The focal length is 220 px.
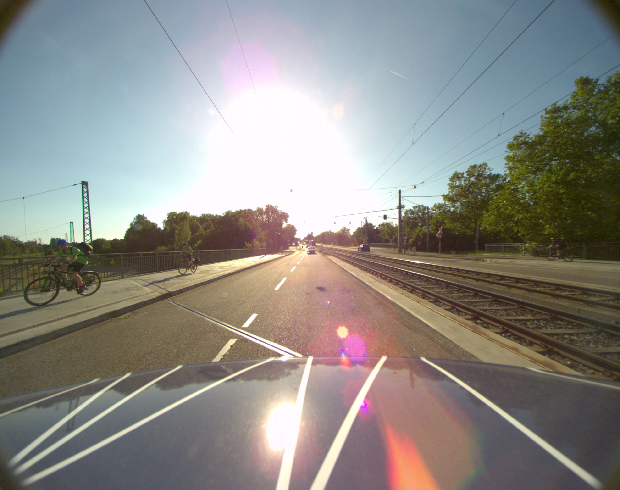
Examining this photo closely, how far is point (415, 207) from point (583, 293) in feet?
254

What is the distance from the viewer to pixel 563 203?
56.5 ft

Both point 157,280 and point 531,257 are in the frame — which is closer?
point 157,280

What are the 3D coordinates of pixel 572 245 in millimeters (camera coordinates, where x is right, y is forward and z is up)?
(17501, 14561, 116)

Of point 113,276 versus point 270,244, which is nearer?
point 113,276

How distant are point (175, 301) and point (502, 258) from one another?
27.2m

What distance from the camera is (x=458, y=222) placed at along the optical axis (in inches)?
1466

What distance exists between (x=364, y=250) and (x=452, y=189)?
18624mm

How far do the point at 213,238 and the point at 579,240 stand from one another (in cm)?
5013

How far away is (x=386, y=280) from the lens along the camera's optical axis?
959 cm

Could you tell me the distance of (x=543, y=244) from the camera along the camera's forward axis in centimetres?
1988

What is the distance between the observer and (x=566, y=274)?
12507 millimetres

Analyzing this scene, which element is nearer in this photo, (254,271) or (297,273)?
(297,273)

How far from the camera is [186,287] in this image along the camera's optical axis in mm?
8535

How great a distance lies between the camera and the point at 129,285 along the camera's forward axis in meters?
9.19

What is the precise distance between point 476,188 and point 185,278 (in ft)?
144

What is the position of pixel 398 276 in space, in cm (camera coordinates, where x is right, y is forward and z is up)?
(466, 1164, -155)

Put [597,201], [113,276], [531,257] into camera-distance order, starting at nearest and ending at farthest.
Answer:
[113,276] < [597,201] < [531,257]

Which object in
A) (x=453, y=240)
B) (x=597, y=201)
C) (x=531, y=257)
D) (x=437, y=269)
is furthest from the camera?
(x=453, y=240)

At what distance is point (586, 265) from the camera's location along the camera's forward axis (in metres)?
14.2

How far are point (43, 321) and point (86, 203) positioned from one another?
2062 cm

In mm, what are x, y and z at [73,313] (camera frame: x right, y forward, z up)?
(-5885, 5397, -1639)

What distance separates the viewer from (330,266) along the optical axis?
733 inches
